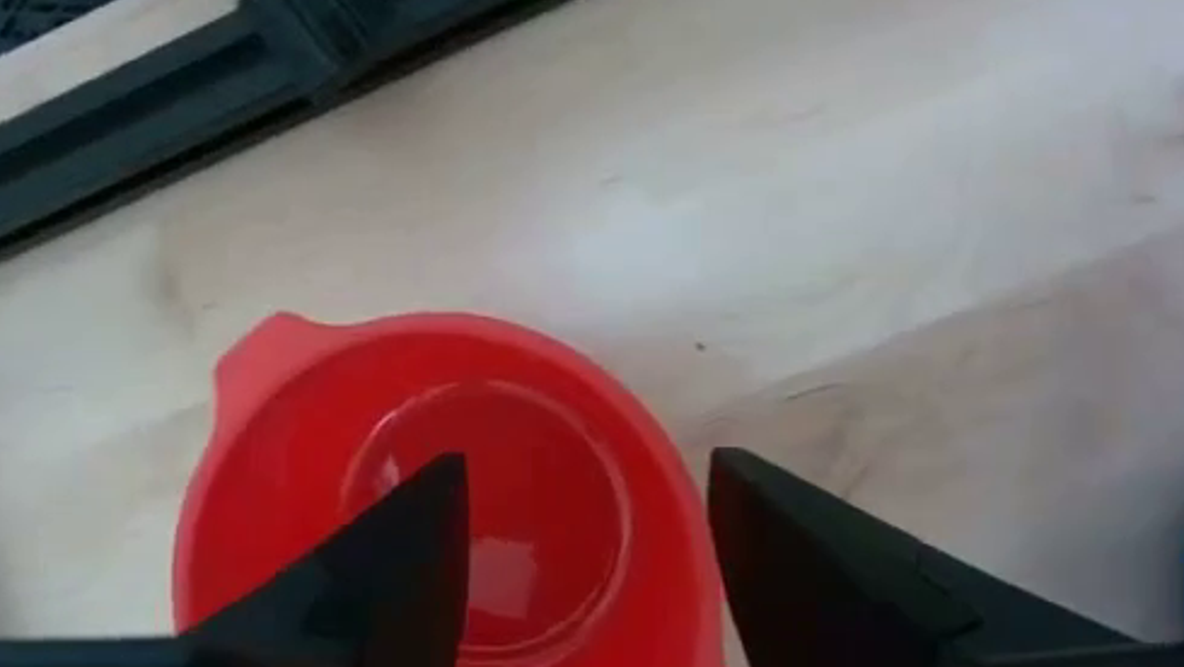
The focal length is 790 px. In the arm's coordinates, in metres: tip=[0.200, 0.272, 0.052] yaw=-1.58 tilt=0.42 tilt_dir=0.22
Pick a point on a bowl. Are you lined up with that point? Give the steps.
Bowl: pixel (496, 520)
Going straight down, the gripper lands at: (590, 456)
Gap right in the image: about -0.020 m
Gap up in the image: about -0.014 m
Image right, in the arm's axes = (cos(yaw), sin(yaw)) = (cos(-1.58), sin(-1.58)) = (-0.009, -1.000)
Image up, in the arm's axes = (-sin(yaw), cos(yaw)) = (1.000, -0.009)
Move = gap right * image right + gap up * image up = -0.020 * (-0.009, -1.000) + (-0.014) * (1.000, -0.009) = (-0.014, 0.020) m
New position = tip + move = (0.200, 0.272) + (-0.014, 0.020) = (0.186, 0.292) m
Distance to move = sqrt((-0.014)^2 + 0.020^2) = 0.024 m
Lined up (within 0.02 m)? 0.024 >= 0.02, so no
